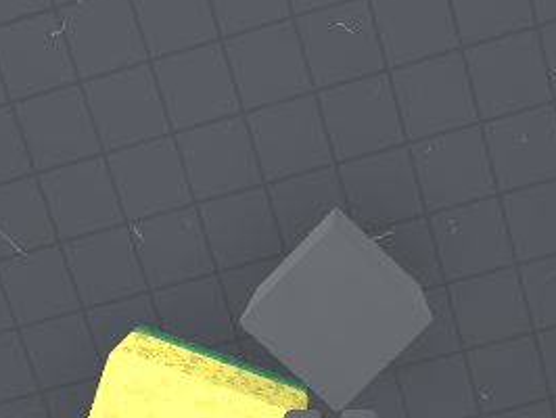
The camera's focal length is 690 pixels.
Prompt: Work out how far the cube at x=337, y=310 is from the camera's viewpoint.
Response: 19.7 cm

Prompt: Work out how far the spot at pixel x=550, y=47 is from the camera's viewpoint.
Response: 21.8 cm

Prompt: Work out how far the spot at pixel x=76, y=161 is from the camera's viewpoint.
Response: 24.1 cm

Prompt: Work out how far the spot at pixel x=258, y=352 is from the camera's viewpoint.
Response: 24.3 cm

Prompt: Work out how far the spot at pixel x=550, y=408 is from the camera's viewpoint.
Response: 23.5 cm

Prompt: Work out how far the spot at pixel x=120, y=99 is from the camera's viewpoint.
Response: 23.6 cm

